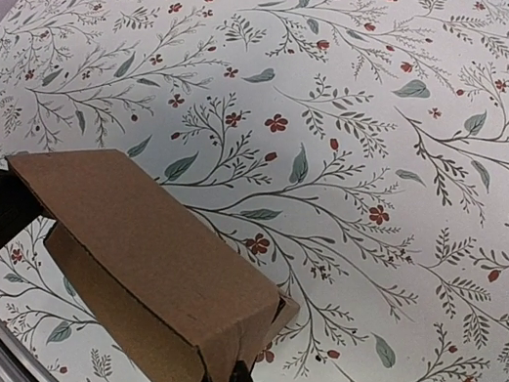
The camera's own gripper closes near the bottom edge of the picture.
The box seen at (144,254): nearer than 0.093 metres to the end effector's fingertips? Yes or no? Yes.
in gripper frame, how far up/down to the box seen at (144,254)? Up: 0.029 metres.
